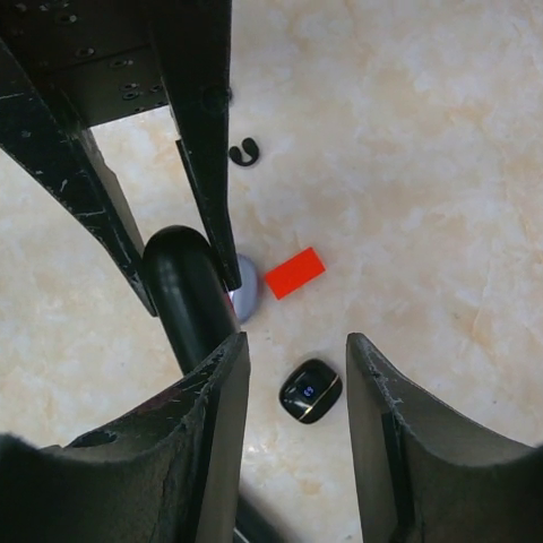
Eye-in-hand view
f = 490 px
**Along the gripper's pointing direction, how far is the fingertip plane from the red block in mm? No need to be exact. Answer in JSON.**
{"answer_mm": 202}

